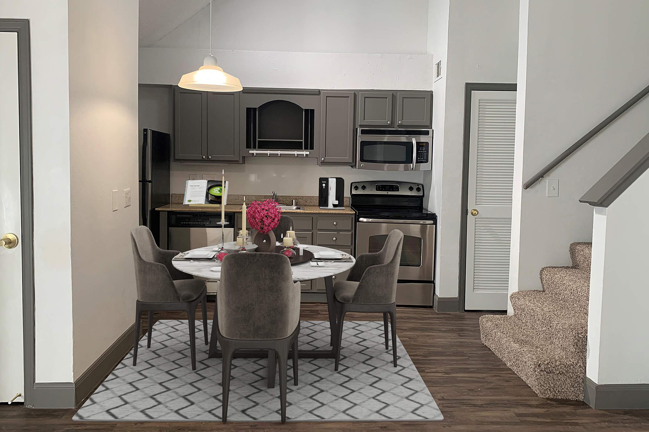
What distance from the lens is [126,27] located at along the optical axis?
3713 millimetres

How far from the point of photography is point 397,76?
555cm

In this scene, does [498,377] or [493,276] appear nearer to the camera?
[498,377]

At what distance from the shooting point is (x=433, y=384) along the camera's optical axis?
10.8ft

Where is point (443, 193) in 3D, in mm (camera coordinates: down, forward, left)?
(-211, 5008, -1124)

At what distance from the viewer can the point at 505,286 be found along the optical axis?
16.7ft

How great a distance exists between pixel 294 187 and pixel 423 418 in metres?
3.44

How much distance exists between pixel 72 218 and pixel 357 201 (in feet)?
11.2

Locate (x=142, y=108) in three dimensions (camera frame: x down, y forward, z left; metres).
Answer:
(-1.15, 5.65, 1.95)

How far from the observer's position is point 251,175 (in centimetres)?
581

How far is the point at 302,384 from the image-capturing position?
10.6 feet

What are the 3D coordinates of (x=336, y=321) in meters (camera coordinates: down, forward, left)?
(0.73, 3.65, -0.08)

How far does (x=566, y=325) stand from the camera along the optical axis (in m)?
3.20

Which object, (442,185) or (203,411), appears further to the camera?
(442,185)

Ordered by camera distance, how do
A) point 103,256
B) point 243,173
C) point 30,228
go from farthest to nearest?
1. point 243,173
2. point 103,256
3. point 30,228

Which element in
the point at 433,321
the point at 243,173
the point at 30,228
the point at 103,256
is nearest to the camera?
the point at 30,228

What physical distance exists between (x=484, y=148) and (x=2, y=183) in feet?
12.8

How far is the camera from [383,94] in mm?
5402

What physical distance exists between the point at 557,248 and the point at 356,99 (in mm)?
2519

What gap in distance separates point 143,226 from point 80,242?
0.66m

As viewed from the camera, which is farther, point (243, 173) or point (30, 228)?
point (243, 173)

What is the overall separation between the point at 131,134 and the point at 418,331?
2759 millimetres

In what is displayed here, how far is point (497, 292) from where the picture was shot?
16.7 ft
